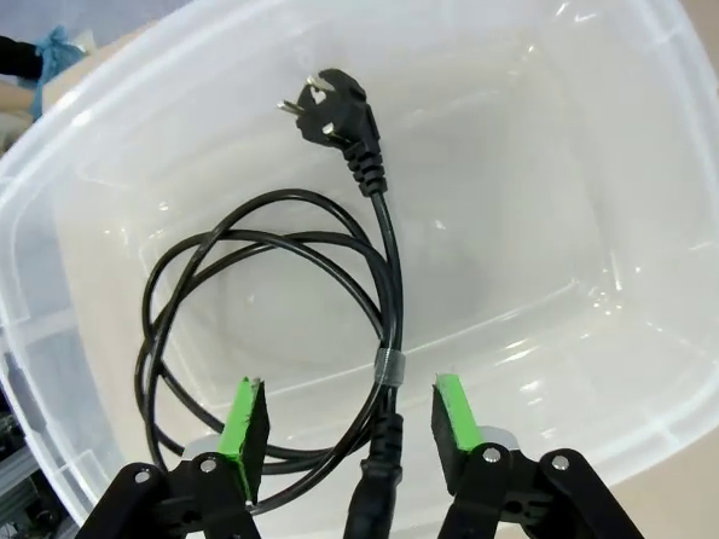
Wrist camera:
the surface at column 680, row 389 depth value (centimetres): 14.2
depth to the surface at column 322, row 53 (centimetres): 17.7
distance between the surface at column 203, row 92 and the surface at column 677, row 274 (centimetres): 22.3
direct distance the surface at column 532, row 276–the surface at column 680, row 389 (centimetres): 10.5
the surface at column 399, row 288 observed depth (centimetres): 19.2
